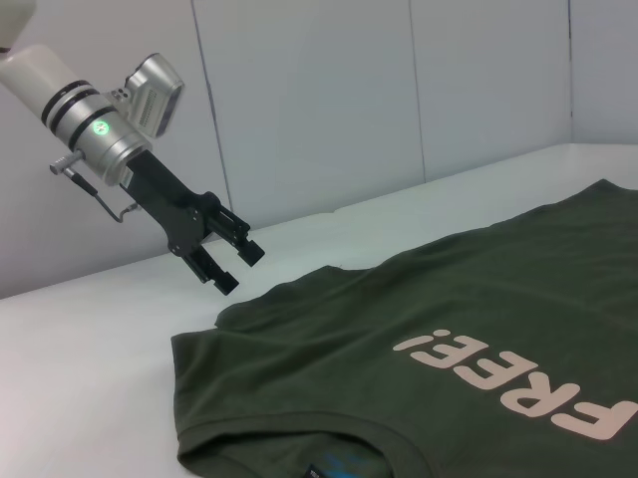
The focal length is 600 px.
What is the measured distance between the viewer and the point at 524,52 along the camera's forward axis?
46.82 inches

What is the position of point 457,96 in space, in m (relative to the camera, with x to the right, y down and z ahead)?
(0.246, -0.270, 1.131)

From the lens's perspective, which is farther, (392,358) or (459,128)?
(459,128)

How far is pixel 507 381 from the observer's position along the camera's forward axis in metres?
0.404

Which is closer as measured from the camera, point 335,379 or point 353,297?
point 335,379

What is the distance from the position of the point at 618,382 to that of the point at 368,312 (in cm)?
22.1

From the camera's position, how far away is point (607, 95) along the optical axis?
119.4 cm

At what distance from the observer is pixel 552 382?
395mm

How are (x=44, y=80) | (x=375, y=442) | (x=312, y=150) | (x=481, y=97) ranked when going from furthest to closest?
1. (x=481, y=97)
2. (x=312, y=150)
3. (x=44, y=80)
4. (x=375, y=442)

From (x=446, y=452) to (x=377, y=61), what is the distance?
0.814 meters

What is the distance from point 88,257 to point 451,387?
62.1cm

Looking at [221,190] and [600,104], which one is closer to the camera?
[221,190]

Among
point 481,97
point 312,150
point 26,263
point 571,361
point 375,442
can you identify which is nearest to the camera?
point 375,442

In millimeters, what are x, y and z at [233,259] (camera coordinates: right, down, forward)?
(-122, 25, 807)

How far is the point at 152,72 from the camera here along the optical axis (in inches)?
21.69

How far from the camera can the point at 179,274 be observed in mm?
775

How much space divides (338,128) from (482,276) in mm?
497

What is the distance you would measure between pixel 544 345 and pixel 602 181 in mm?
495

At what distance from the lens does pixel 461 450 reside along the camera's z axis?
1.111 ft

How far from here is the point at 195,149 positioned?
35.79 inches

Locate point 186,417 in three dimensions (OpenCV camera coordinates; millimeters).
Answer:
(-92, 118, 406)

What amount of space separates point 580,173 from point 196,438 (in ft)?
2.692

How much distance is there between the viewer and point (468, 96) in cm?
114.3
